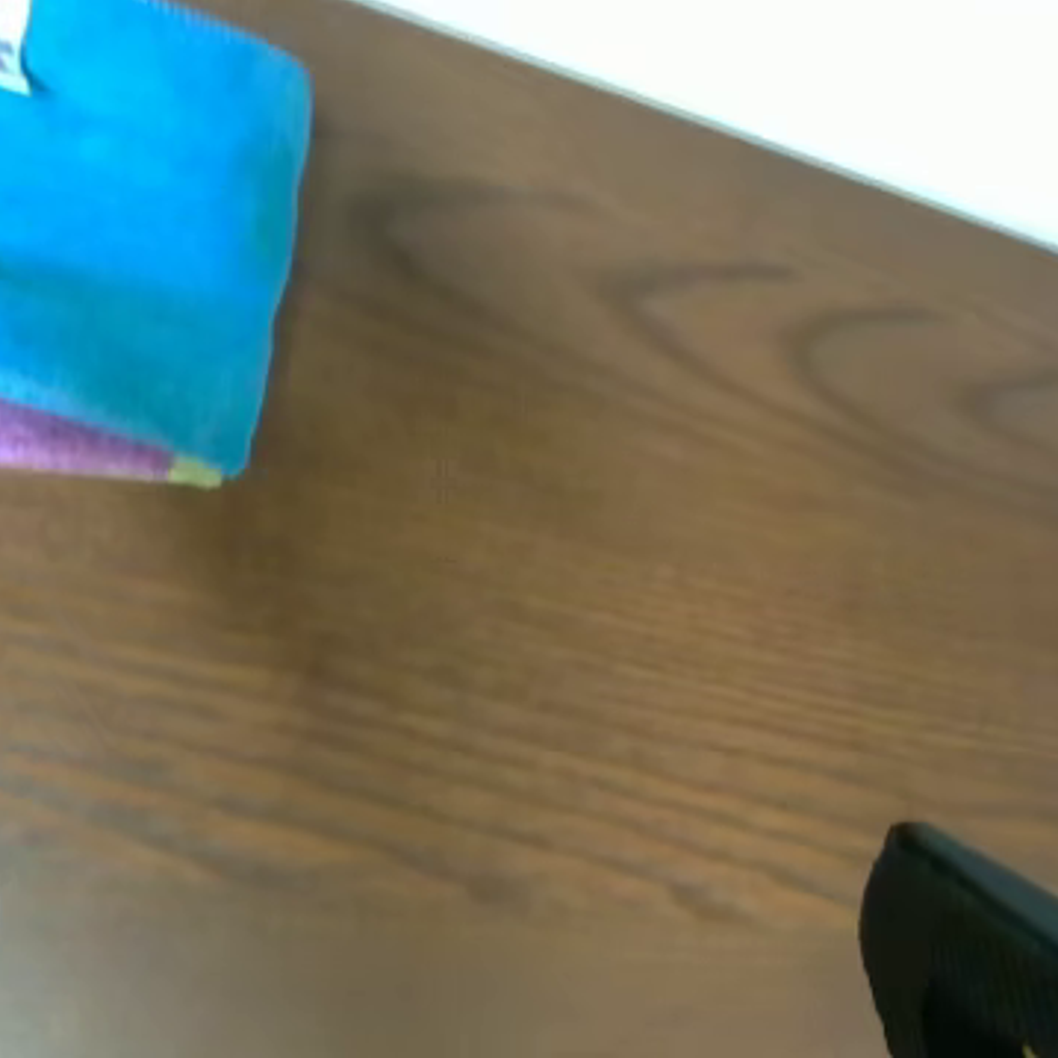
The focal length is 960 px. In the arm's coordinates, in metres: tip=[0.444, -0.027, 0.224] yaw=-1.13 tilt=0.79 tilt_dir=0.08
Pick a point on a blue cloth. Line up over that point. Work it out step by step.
Blue cloth: at (33, 243)
Going straight down, the gripper lands at: (169, 816)
Gap right in the image ≈ -0.055 m
Gap up in the image ≈ 0.146 m
Image right, in the arm's axes = (cos(yaw), sin(yaw)) = (cos(-1.13), sin(-1.13)) = (0.427, -0.904)
Image up, in the arm's axes = (-sin(yaw), cos(yaw)) = (0.904, 0.427)
Move = gap right × image right + gap up × image up = -0.055 × (0.427, -0.904) + 0.146 × (0.904, 0.427) = (0.108, 0.112) m
Goal = tip + move = (0.444, -0.027) + (0.108, 0.112) = (0.552, 0.085) m
Distance to move = √(0.108² + 0.112²) = 0.156 m
Already lined up (within 0.02 m)? 0.156 ≥ 0.02, so no
